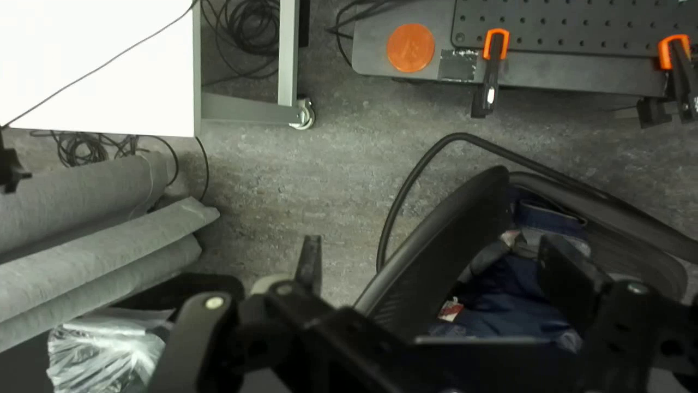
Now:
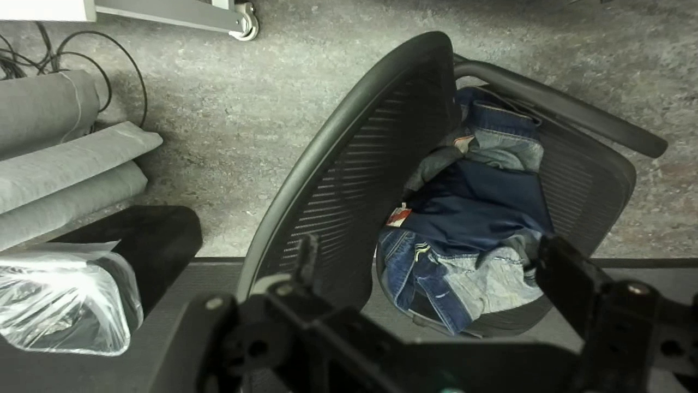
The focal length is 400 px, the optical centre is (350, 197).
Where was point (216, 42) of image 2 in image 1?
[275, 129]
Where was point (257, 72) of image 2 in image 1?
[310, 156]
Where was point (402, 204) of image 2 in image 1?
[454, 298]
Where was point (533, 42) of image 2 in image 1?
[572, 137]
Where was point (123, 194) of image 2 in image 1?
[180, 263]
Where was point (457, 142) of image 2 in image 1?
[503, 235]
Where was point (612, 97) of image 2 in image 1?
[655, 190]
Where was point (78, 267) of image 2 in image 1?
[137, 335]
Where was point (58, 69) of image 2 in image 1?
[135, 148]
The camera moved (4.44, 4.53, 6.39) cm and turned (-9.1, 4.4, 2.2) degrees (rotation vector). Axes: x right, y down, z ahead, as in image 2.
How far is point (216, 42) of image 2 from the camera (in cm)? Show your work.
Match in image 1: (275, 129)
Lens distortion: small
Corrected for the turn = (275, 129) rotated by (9.1, -4.4, -2.2) degrees = (235, 63)
Disparity in y = 63 - 42 = 21 px
Pixels from centre = 63 - 197 = -134 px
Depth = (focal length · move down - pixels from centre · move ahead) / disparity = (400 · 4.53 - (-134) · 6.39) / 21 = (1812 - (-856.26)) / 21 = 2668.26 / 21 = 127.1 cm
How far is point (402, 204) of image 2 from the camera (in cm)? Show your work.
Match in image 1: (454, 298)
Lens distortion: small
Corrected for the turn = (454, 298) rotated by (9.1, -4.4, -2.2) degrees = (422, 228)
Disparity in y = 228 - 204 = 24 px
Pixels from centre = 228 - 197 = 31 px
Depth = (focal length · move down - pixels from centre · move ahead) / disparity = (400 · 4.53 - 31 · 6.39) / 24 = (1812 - 198.09) / 24 = 1613.91 / 24 = 67.2 cm
